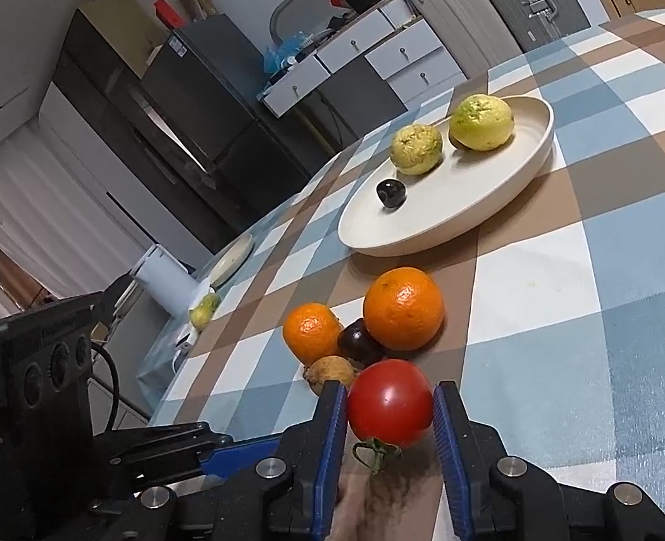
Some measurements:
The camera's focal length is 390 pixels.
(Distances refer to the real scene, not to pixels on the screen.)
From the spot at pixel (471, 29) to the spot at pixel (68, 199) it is 3.64 m.
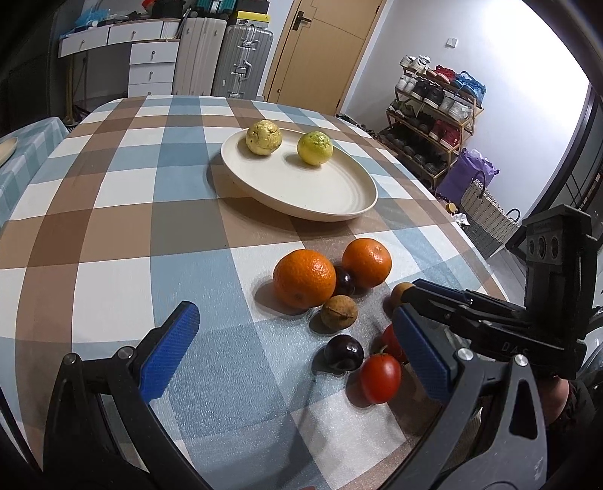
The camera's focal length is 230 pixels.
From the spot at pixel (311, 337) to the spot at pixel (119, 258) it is 0.18 m.
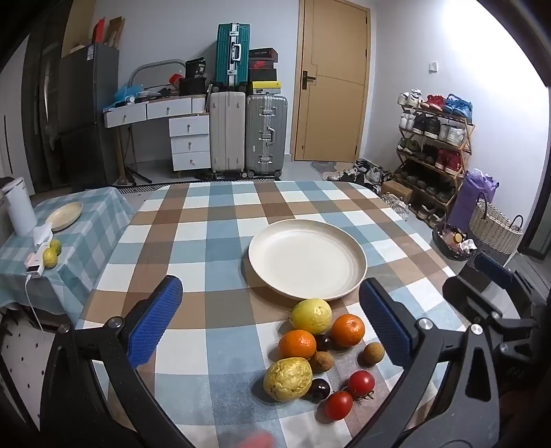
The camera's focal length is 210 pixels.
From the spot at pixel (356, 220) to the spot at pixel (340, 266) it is 0.21 m.
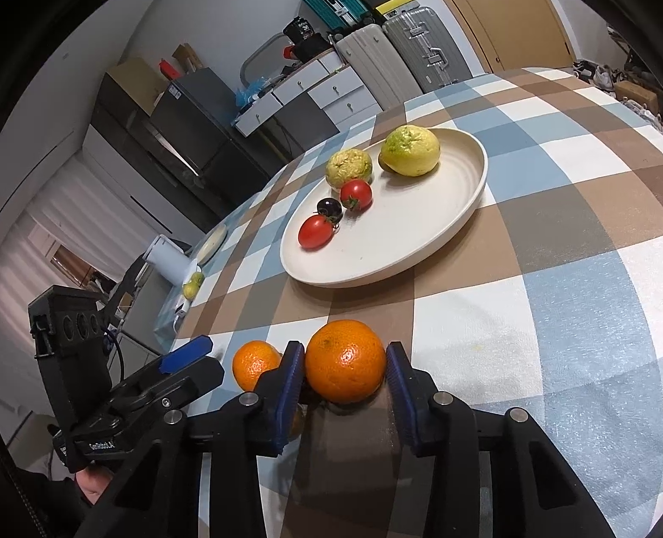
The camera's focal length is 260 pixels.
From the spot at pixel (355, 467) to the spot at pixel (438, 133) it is 0.29 m.
